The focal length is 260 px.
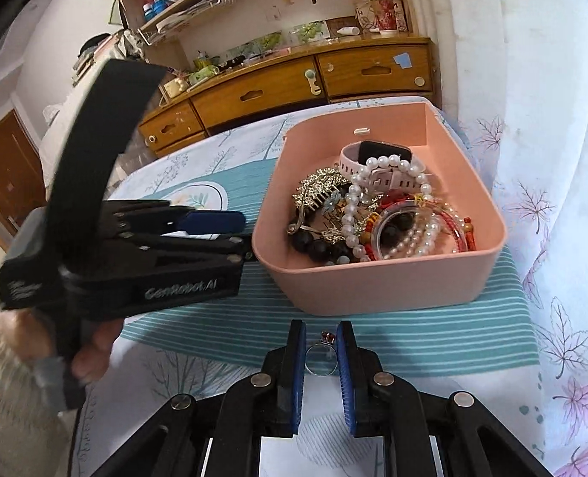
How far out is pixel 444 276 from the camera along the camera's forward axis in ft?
0.327

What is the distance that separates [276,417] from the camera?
0.063m

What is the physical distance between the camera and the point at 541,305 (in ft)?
0.621

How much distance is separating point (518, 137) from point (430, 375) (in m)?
0.351

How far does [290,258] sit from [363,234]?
0.159 ft

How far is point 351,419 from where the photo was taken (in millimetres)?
61

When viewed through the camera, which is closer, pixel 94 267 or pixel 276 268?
pixel 94 267

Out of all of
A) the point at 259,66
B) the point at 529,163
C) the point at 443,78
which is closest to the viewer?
the point at 529,163

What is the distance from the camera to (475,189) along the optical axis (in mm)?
118

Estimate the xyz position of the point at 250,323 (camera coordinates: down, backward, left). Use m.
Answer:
(0.052, -0.155, 0.027)

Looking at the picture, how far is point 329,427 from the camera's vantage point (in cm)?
9.9

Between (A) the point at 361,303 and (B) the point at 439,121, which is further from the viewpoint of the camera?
(B) the point at 439,121

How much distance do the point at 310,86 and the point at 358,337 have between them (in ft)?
2.710

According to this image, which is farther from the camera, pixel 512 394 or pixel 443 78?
pixel 443 78

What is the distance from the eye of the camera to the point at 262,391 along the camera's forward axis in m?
0.069

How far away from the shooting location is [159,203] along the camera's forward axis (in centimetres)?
16.5

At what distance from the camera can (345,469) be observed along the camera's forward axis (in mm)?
82

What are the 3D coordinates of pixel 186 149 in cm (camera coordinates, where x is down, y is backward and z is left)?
(-17.8, -46.7, 21.3)

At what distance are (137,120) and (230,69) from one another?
1.064m

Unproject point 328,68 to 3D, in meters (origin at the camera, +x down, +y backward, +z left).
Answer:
(-0.533, -0.684, -0.093)

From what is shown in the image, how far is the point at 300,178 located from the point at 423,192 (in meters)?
0.104

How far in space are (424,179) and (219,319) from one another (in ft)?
0.532

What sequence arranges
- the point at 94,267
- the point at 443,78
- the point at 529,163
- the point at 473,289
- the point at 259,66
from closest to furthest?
the point at 94,267 < the point at 473,289 < the point at 529,163 < the point at 443,78 < the point at 259,66
